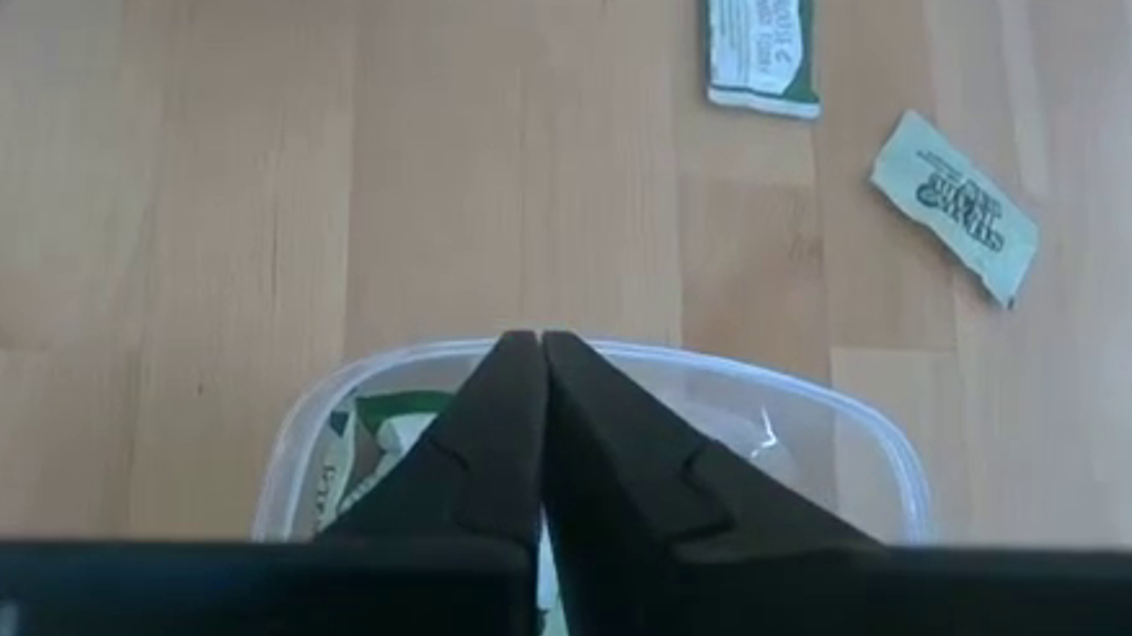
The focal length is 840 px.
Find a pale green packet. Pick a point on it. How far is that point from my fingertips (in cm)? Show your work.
Where the fingertips would meet: at (533, 386), depth ≈ 10.9 cm
Pale green packet: at (926, 174), depth ≈ 26.7 cm
Forward = object depth - fingertip depth = 26.7 - 10.9 = 15.8 cm
Right of the fingertips ≈ 14.1 cm
Down from the fingertips ≈ -4.1 cm
Distance = sqrt(forward^2 + right^2 + down^2) = sqrt(15.8^2 + 14.1^2 + (-4.1)^2) = 21.6 cm
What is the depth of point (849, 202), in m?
0.258
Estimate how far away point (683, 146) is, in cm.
24.6
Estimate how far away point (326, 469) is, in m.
0.166
